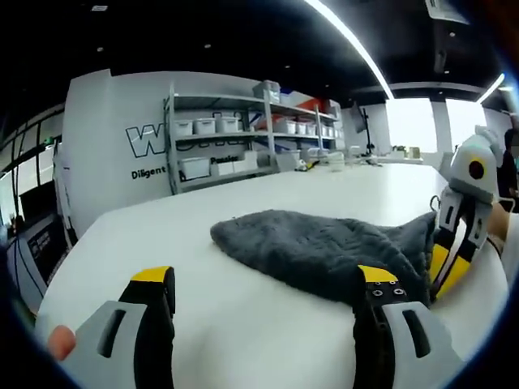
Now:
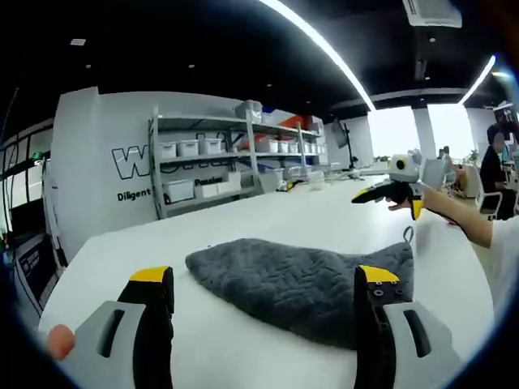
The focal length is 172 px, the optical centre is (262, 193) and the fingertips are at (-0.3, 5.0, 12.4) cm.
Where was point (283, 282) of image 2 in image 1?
[329, 249]
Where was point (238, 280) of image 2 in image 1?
[279, 248]
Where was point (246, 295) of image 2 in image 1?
[293, 262]
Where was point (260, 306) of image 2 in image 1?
[310, 273]
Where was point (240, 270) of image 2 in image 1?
[278, 238]
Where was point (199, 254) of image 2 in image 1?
[226, 225]
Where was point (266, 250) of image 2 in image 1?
[300, 219]
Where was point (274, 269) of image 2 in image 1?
[314, 237]
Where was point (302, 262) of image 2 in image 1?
[340, 231]
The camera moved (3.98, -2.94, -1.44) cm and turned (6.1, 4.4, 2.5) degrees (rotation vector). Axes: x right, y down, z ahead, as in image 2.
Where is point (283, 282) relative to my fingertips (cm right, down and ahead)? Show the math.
Same point in image 1: (329, 249)
Lens distortion: too large to triangulate
Depth by eye ≈ 19.3 cm
Right of the camera ≈ 2.6 cm
Down from the camera ≈ 11.0 cm
From the fingertips = (right, down, depth) - fingertips = (2.6, 11.0, 19.3) - (-0.3, 5.0, 12.4) = (2.9, 6.0, 6.9) cm
Would closing now pinch that exact spot? no
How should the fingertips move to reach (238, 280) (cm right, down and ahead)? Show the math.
Same point in image 1: (279, 248)
Lens distortion: too large to triangulate
Depth by eye ≈ 20.7 cm
Right of the camera ≈ -3.3 cm
Down from the camera ≈ 11.6 cm
From the fingertips = (right, down, depth) - fingertips = (-3.3, 11.6, 20.7) - (-0.3, 5.0, 12.4) = (-3.0, 6.6, 8.3) cm
Would closing now pinch that exact spot? no
